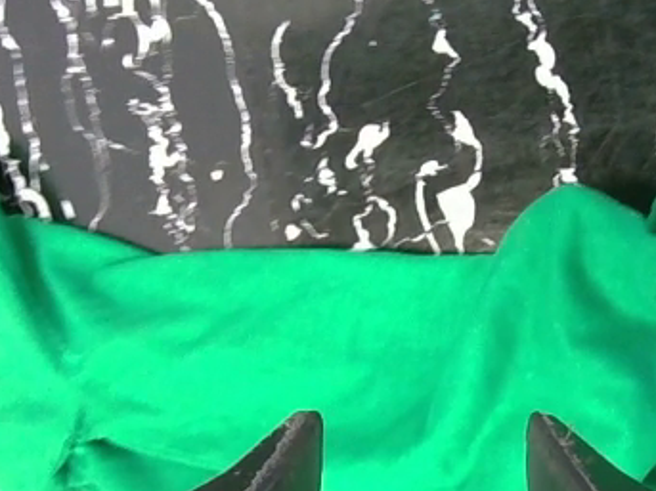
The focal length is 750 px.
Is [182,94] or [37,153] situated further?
[37,153]

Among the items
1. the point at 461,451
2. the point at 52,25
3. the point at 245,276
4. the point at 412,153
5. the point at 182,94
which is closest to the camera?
the point at 461,451

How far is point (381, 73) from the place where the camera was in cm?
31.0

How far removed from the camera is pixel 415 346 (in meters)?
0.296

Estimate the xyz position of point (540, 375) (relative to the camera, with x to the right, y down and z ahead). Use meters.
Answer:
(0.070, 0.043, 0.239)

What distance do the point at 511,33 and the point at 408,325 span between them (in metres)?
0.117

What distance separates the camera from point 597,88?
0.861 ft

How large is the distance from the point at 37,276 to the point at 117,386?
3.08 inches

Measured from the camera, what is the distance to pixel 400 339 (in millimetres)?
299

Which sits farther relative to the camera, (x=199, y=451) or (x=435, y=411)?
(x=199, y=451)

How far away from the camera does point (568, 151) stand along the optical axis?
26.9cm

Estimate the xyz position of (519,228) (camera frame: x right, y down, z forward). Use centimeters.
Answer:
(6.4, -0.6, 24.8)

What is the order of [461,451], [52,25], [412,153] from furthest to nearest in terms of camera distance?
[52,25] > [412,153] > [461,451]

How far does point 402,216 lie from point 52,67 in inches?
8.46

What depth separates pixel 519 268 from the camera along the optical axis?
245 millimetres

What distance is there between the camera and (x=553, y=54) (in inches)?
10.65

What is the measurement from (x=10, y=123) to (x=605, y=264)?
1.108ft

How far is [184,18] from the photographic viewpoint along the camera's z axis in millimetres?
365

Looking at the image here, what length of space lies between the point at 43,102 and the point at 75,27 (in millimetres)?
44

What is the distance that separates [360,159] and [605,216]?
0.391 ft

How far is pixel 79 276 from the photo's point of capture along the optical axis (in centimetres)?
39.3

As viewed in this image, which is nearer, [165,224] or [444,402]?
[444,402]

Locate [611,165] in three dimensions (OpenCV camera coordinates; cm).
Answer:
(10.0, -2.9, 26.0)
